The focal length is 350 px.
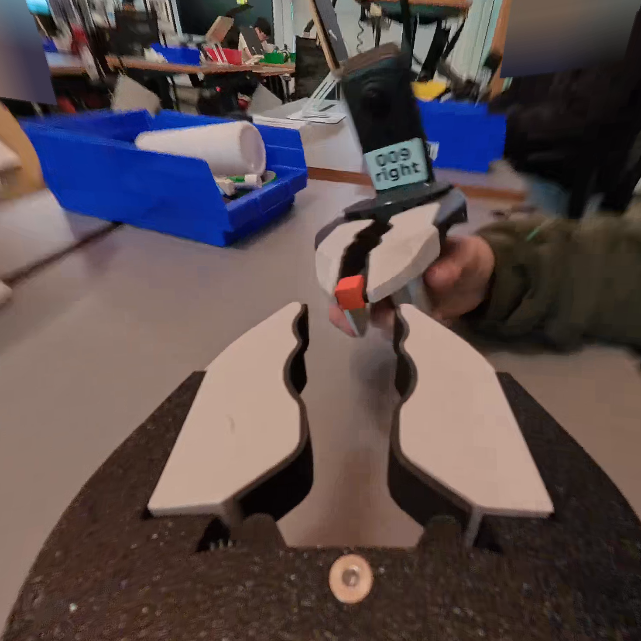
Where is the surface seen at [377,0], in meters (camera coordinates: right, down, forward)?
(0.380, -2.011, 2.297)

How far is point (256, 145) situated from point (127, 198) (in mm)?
192

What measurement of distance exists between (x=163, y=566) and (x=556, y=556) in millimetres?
61

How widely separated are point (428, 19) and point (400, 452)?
11.047ft

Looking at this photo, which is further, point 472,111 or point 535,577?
point 472,111

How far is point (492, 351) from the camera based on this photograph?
0.973ft

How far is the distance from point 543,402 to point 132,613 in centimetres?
28.2

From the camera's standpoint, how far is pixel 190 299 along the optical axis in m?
0.353

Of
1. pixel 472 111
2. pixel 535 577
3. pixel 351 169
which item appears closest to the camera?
pixel 535 577

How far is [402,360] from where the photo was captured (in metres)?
0.099

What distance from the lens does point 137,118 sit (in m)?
0.608

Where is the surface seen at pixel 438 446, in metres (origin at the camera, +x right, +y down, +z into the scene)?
(0.025, 0.026, 0.069)

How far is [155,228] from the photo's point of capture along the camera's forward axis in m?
0.475

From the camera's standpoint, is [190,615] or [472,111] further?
[472,111]

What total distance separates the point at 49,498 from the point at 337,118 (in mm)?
1277

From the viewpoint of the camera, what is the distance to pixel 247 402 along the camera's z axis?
0.084m

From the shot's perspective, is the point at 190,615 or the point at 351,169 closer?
the point at 190,615

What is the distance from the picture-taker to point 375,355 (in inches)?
11.41

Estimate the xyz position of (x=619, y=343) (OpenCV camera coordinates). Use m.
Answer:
(0.278, 0.021, 0.298)

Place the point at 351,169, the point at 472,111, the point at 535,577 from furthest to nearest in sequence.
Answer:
the point at 472,111 > the point at 351,169 > the point at 535,577

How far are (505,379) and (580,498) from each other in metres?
0.032

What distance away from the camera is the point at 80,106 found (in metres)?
3.619

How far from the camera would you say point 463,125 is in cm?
68.2
